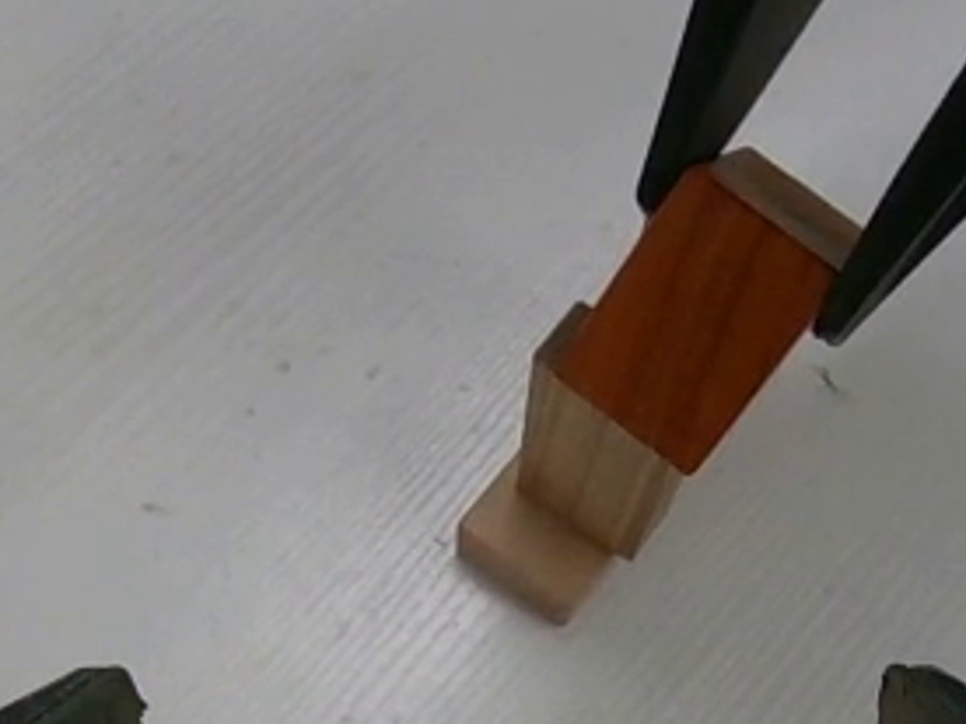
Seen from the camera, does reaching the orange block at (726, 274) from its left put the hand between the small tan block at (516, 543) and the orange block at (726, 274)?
yes
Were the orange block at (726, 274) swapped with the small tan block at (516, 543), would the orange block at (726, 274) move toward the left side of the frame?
yes
